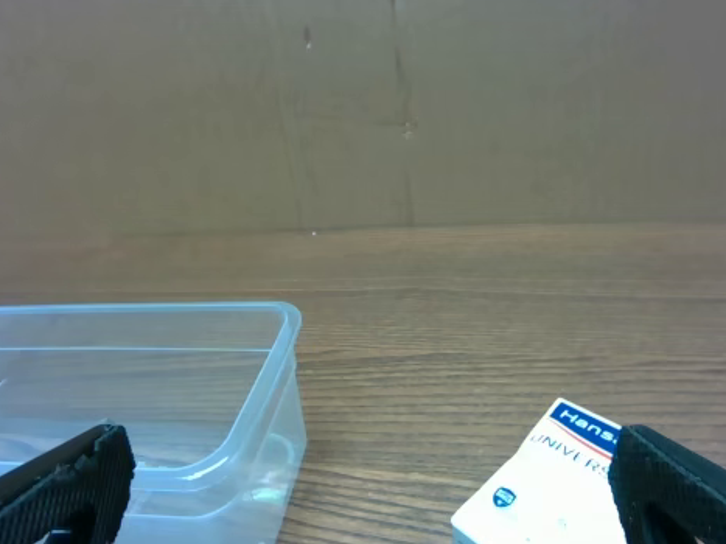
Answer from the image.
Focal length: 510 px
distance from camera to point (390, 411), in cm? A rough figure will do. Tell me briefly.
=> Maybe 36 cm.
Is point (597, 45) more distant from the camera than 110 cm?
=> no
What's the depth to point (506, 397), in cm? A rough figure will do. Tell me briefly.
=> Somewhere near 35 cm.
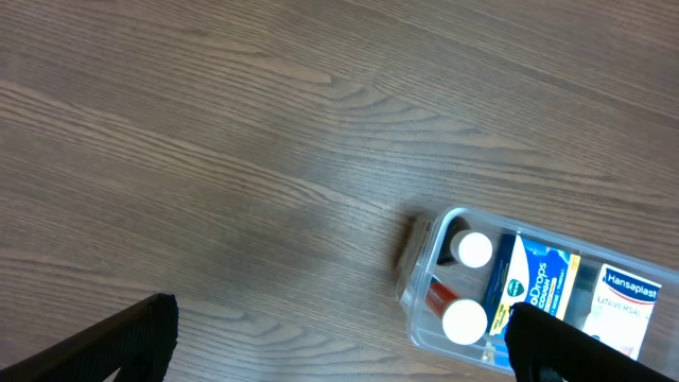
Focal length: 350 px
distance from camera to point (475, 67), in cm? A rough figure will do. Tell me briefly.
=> Maybe 41 cm.
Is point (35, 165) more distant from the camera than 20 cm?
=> yes
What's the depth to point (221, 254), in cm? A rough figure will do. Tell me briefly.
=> Somewhere near 38 cm.
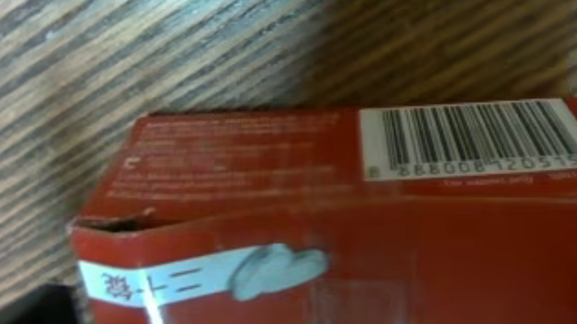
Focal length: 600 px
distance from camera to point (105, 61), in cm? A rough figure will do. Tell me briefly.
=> Maybe 10 cm.
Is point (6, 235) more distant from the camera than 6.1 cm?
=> yes
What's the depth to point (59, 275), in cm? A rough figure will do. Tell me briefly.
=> Somewhere near 12 cm.
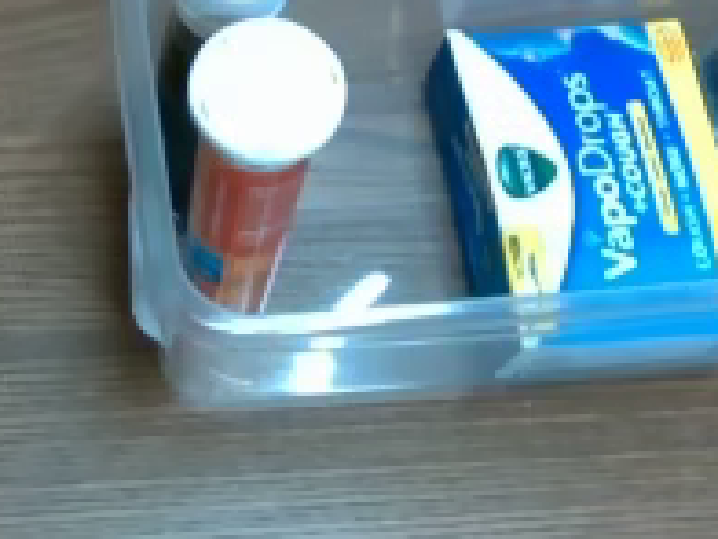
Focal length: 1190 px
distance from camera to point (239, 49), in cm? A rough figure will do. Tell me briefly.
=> Maybe 26 cm.
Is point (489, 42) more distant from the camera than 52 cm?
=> no
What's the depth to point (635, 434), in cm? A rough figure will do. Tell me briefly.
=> Somewhere near 40 cm.
